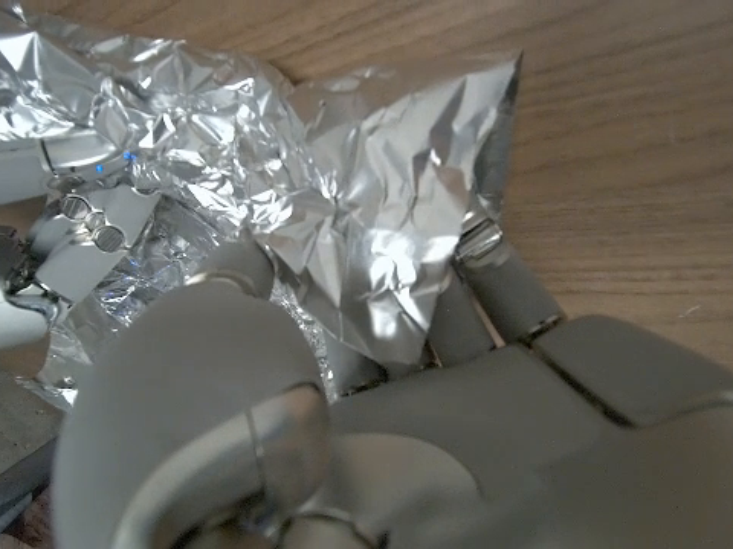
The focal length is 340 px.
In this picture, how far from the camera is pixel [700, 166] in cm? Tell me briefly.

In this image, the depth of pixel [700, 166] is roughly 12.6 centimetres.

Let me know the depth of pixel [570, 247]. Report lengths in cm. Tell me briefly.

The camera is separated from pixel [570, 247] by 15.7 centimetres.

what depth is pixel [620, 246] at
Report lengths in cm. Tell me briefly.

From where the picture was taken, pixel [620, 246] is about 15.0 centimetres away.

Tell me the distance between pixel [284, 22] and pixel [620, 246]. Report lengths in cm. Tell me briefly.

Measured in 3D, the distance from pixel [284, 22] to pixel [620, 246] is 17.0 centimetres.

